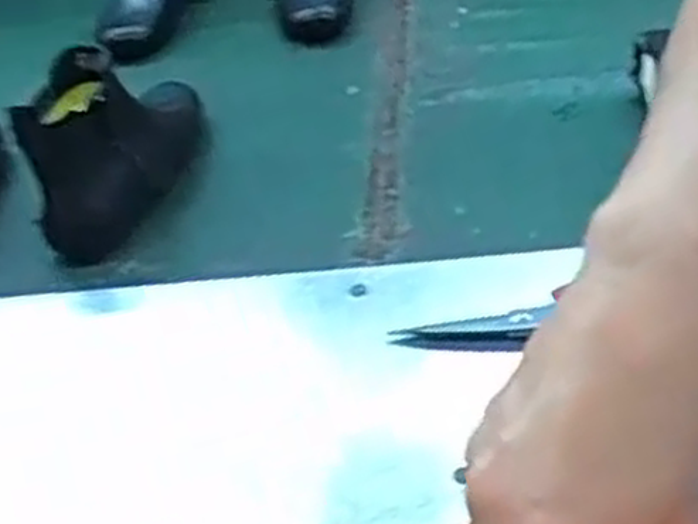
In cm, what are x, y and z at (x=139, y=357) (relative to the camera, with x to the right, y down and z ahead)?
(-14.6, 6.6, 77.7)

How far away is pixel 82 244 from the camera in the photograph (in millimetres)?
866

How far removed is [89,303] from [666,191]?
21.29 inches

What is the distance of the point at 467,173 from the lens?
33.66 inches

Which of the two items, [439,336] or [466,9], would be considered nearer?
[439,336]

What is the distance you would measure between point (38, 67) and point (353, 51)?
538mm

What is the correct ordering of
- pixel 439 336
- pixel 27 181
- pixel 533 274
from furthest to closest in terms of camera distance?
pixel 27 181, pixel 533 274, pixel 439 336

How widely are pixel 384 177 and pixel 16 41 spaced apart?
0.72m

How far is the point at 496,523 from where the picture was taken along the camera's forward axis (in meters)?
0.28

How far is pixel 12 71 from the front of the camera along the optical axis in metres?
1.41

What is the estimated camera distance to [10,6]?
4.583 ft

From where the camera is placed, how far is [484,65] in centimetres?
101.4

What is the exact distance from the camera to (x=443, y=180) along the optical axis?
85.2cm

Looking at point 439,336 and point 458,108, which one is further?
point 458,108

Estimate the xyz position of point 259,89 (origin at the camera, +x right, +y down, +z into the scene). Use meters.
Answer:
(-0.084, -0.166, 1.006)

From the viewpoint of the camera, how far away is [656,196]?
0.30 metres

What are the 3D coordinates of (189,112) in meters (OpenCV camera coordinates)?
(-0.143, -0.136, 0.962)

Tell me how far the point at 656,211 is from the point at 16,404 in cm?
59.9

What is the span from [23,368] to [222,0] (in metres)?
0.62

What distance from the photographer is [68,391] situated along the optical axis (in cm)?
78.6

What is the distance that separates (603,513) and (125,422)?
1.880 feet

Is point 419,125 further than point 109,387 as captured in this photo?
Yes

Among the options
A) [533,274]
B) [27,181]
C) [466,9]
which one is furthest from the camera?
[466,9]
